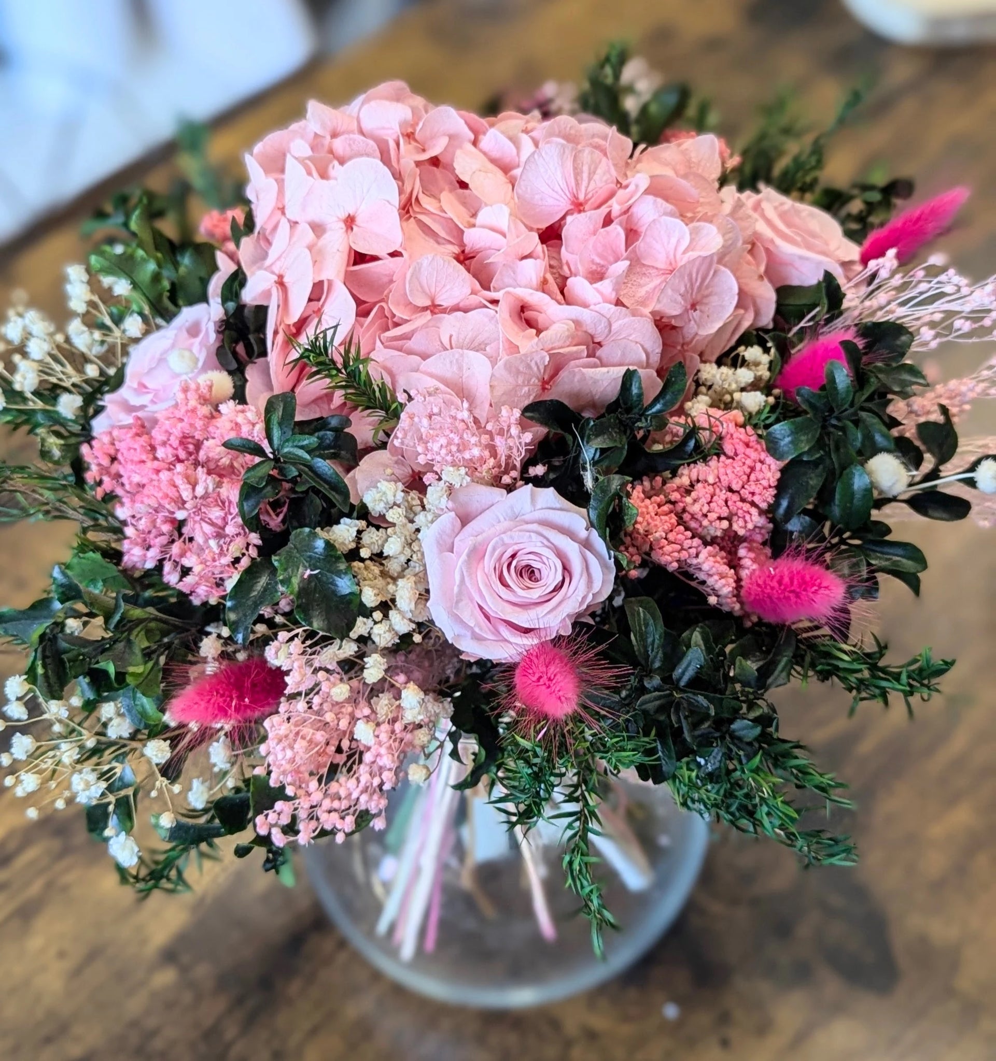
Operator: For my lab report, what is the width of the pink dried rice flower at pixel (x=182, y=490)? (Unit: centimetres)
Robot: about 5.7 centimetres
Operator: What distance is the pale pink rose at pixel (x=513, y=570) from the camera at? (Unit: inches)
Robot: about 14.6 inches
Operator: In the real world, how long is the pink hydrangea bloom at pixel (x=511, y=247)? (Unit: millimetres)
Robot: about 162 millimetres
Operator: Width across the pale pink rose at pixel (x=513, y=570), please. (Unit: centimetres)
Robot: about 4.6 centimetres
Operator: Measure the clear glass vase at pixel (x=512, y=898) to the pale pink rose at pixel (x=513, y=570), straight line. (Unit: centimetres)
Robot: about 24.2 centimetres
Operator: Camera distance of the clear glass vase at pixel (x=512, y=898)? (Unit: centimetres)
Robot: about 57.3 centimetres
